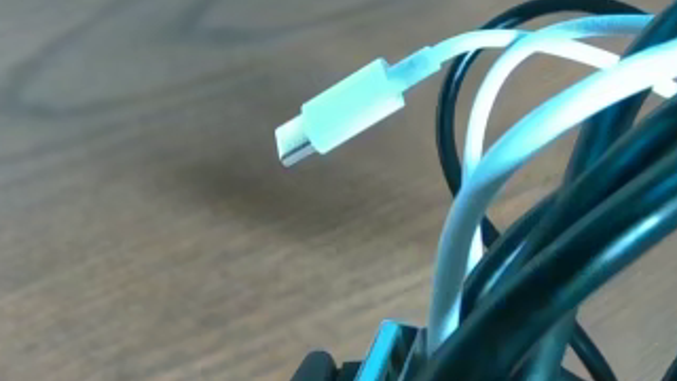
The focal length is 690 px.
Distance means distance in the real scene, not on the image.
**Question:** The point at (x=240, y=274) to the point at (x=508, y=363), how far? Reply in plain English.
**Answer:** The estimated distance from the point at (x=508, y=363) to the point at (x=240, y=274) is 12.8 in.

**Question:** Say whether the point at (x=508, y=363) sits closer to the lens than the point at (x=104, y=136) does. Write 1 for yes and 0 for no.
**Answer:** 1

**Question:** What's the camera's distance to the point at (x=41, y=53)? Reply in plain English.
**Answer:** The point at (x=41, y=53) lies at roughly 17.2 in from the camera.

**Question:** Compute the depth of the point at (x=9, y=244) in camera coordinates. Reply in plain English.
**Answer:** Looking through the camera, the point at (x=9, y=244) is about 15.6 in away.

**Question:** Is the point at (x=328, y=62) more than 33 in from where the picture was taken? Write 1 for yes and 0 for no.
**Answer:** 0

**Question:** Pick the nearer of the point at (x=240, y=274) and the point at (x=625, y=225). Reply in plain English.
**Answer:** Measured from the camera, the closer of the point at (x=240, y=274) and the point at (x=625, y=225) is the point at (x=625, y=225).

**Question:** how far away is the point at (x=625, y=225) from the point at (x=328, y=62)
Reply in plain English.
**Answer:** Measured point to point, the point at (x=328, y=62) and the point at (x=625, y=225) are 14.6 in apart.

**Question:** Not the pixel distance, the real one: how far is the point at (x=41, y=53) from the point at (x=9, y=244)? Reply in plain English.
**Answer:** Measured in 3D, the distance from the point at (x=41, y=53) to the point at (x=9, y=244) is 4.7 in.

